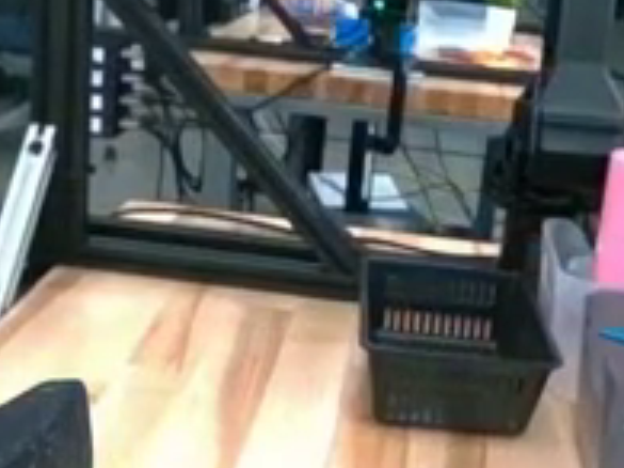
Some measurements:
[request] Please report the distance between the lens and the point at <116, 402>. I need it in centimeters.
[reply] 59.8 centimeters or so.
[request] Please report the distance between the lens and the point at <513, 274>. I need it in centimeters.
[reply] 71.2 centimeters or so.
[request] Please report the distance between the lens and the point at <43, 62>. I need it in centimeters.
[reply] 76.2 centimeters or so.
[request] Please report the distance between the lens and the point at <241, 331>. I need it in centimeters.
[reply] 71.1 centimeters or so.
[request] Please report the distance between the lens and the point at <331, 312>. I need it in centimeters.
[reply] 76.4 centimeters or so.
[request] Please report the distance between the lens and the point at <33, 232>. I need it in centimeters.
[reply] 77.8 centimeters or so.
